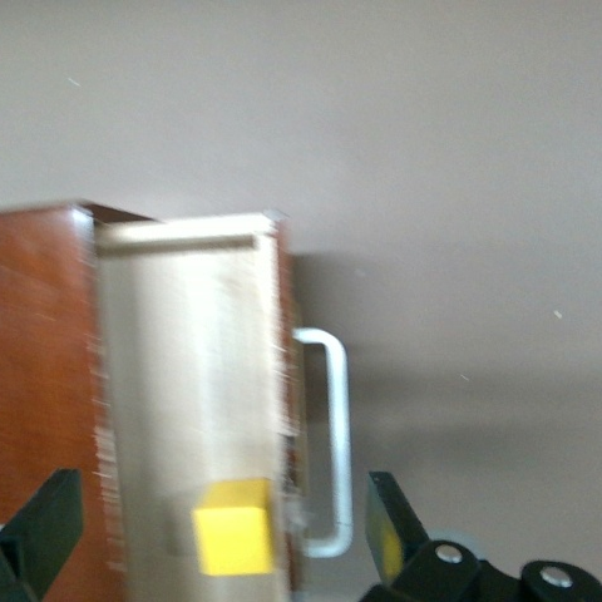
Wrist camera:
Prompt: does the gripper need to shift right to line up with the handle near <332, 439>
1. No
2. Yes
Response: 2

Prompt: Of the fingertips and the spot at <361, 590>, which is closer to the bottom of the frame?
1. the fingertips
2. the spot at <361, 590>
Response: 2

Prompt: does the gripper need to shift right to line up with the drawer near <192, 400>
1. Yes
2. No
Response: 2

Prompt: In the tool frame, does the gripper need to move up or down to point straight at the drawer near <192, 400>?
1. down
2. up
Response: 1

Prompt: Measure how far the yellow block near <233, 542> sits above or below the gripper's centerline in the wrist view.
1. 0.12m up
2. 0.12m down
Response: 2

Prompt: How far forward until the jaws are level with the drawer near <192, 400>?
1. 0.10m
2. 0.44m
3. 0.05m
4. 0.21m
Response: 4

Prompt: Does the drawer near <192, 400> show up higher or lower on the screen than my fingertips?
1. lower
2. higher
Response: 2

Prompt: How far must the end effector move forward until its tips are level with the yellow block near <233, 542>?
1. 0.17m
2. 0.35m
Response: 1

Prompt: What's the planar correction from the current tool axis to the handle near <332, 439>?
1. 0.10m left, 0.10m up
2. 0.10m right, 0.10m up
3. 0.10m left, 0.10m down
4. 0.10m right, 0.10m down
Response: 4

